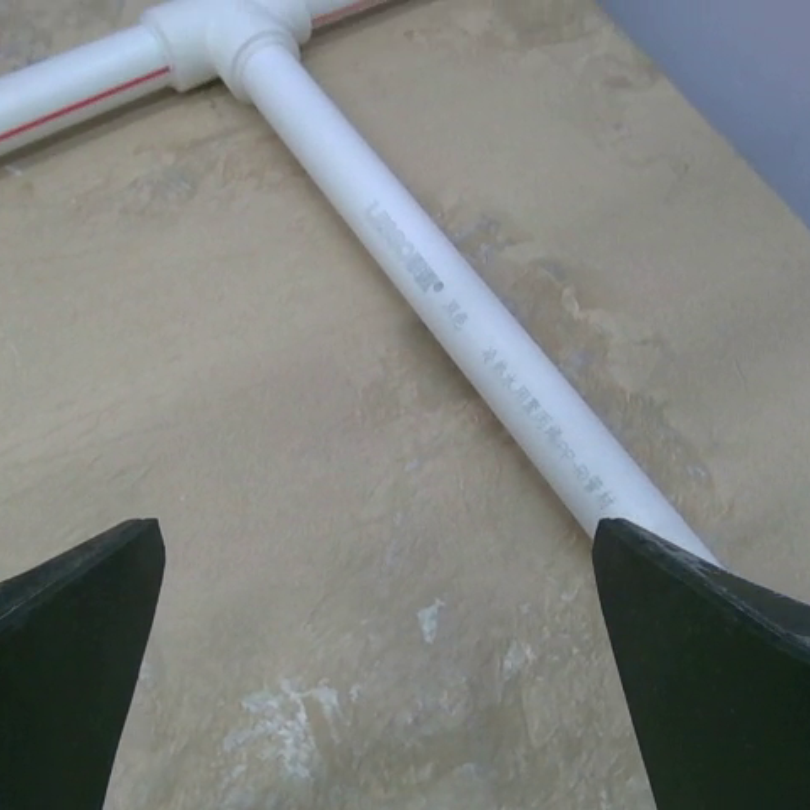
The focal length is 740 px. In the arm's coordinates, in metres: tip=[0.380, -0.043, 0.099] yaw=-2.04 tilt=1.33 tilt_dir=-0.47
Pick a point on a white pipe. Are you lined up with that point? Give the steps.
White pipe: pixel (584, 463)
Going straight down, the gripper lands at: (381, 638)
Offset right in the picture: about 0.061 m
Offset up in the picture: about 0.044 m
Picture right, in the arm's axes = (cos(yaw), sin(yaw)) = (cos(-2.04), sin(-2.04)) = (-0.452, -0.892)
Picture up, in the arm's axes = (-sin(yaw), cos(yaw)) = (0.892, -0.452)
Move = offset right * picture right + offset up * picture up = 0.061 * (-0.452, -0.892) + 0.044 * (0.892, -0.452) = (0.012, -0.074) m
New position = tip + move = (0.380, -0.043) + (0.012, -0.074) = (0.392, -0.117) m
Length of the move = sqrt(0.012^2 + (-0.074)^2) = 0.075 m
Lined up (within 0.02 m)? 0.075 >= 0.02, so no
